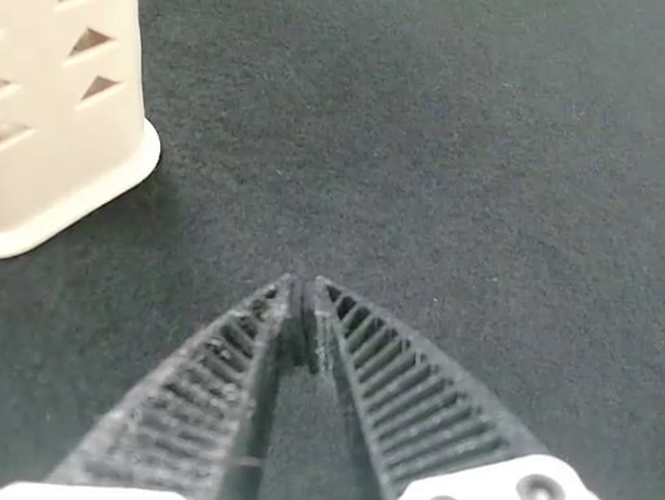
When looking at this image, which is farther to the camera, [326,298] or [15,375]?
[15,375]

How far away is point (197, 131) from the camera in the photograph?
0.742ft

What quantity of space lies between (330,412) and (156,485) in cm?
10.1

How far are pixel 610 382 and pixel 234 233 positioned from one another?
13.4cm

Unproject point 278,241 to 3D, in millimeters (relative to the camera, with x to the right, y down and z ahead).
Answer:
(-18, -3, 209)

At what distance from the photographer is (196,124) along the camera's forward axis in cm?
22.8

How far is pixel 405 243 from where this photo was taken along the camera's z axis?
21.8cm

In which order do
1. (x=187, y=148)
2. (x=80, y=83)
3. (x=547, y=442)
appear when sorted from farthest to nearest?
(x=187, y=148) → (x=547, y=442) → (x=80, y=83)

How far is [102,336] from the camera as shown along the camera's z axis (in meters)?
0.18

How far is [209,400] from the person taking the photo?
101 mm

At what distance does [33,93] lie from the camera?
0.512 ft

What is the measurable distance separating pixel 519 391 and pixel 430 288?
0.140ft

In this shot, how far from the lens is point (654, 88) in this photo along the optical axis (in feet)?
0.95

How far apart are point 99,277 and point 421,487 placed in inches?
5.45

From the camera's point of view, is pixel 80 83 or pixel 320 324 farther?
pixel 80 83

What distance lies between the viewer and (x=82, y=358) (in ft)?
0.58

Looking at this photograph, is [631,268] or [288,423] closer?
[288,423]

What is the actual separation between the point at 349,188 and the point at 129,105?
81mm

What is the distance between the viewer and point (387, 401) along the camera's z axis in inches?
4.01

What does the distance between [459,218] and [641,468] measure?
9.9cm

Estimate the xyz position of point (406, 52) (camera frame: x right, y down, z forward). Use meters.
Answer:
(0.033, -0.088, 0.270)

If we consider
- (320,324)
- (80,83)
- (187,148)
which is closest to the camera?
(320,324)

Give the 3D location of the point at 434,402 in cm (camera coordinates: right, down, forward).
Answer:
(1.6, 2.4, 9.9)
